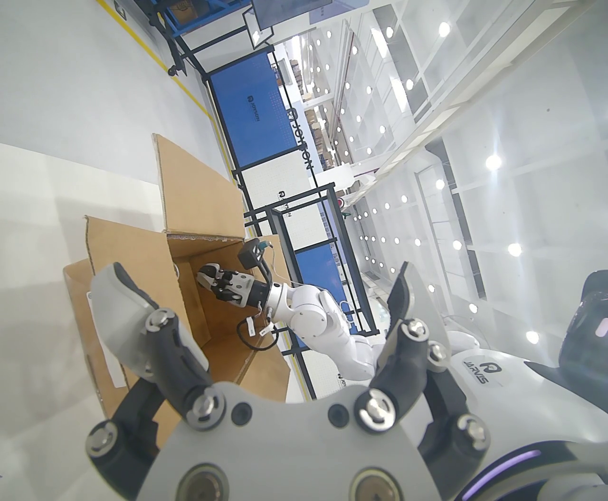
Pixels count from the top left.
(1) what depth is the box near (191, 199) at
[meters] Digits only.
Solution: 0.3
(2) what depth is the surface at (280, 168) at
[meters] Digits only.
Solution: 3.2
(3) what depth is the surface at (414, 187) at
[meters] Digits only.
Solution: 5.3
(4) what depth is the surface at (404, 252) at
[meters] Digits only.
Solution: 6.2
